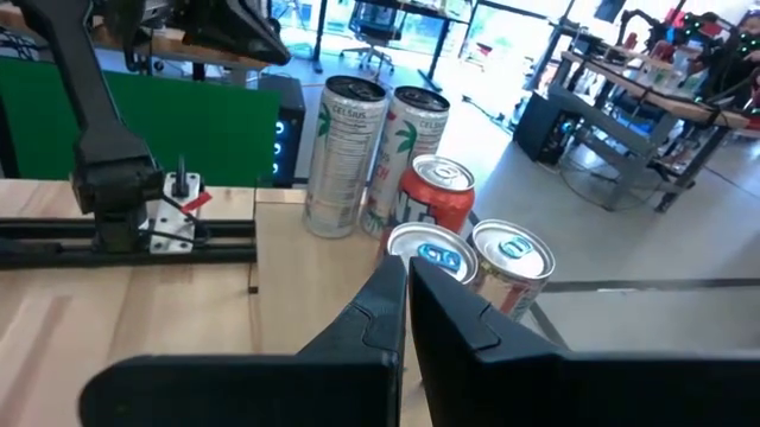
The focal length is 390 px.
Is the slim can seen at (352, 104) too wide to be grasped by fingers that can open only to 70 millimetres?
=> No.
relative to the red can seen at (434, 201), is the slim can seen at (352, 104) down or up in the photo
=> up
